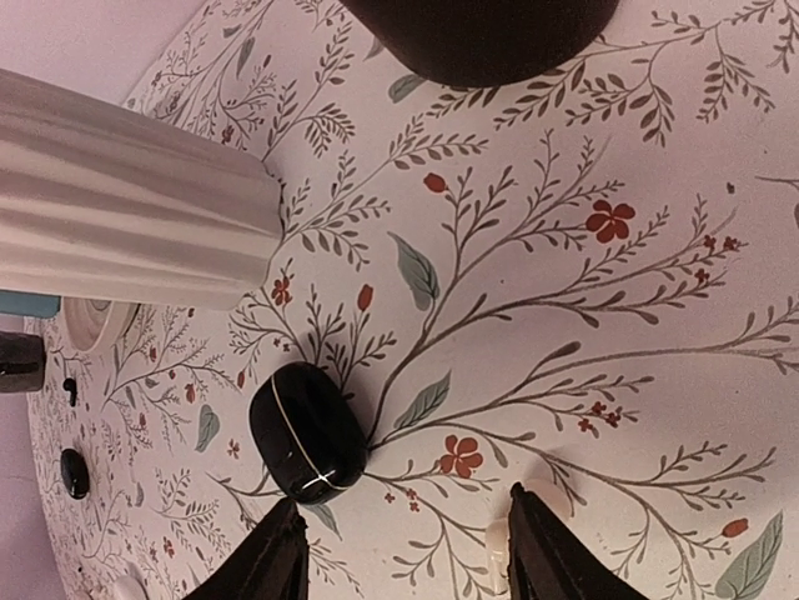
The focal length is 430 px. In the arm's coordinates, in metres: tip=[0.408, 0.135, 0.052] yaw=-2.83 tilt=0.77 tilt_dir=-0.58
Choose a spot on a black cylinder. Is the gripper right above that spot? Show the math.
Black cylinder: pixel (456, 43)
Where the gripper would land: (478, 470)
Offset right in the image ≈ 0.014 m (measured parallel to the ground, though from here the point appears left of the landing spot)
Offset up in the image ≈ 0.131 m
Image right, in the arm's axes = (cos(yaw), sin(yaw)) = (cos(-2.83), sin(-2.83)) = (-0.952, -0.307)
Image up, in the arm's axes = (-sin(yaw), cos(yaw)) = (0.307, -0.952)
Move = offset right · image right + offset up · image up = 0.014 · (-0.952, -0.307) + 0.131 · (0.307, -0.952) = (0.027, -0.129) m
New position = tip + move = (0.408, 0.135) + (0.027, -0.129) = (0.435, 0.006) m
Distance to move = √(0.027² + (-0.129)²) = 0.132 m
Lined up (within 0.02 m)? 0.132 ≥ 0.02, so no
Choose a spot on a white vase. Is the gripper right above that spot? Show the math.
White vase: pixel (126, 206)
Where the gripper would land: (478, 470)
Offset right in the image ≈ -0.090 m
Offset up in the image ≈ 0.088 m
Image right, in the arm's axes = (cos(yaw), sin(yaw)) = (cos(-2.83), sin(-2.83)) = (-0.952, -0.307)
Image up, in the arm's axes = (-sin(yaw), cos(yaw)) = (0.307, -0.952)
Move = offset right · image right + offset up · image up = -0.090 · (-0.952, -0.307) + 0.088 · (0.307, -0.952) = (0.113, -0.056) m
New position = tip + move = (0.408, 0.135) + (0.113, -0.056) = (0.521, 0.079) m
Distance to move = √(0.113² + (-0.056)²) = 0.126 m
Lined up (within 0.02 m)? 0.126 ≥ 0.02, so no
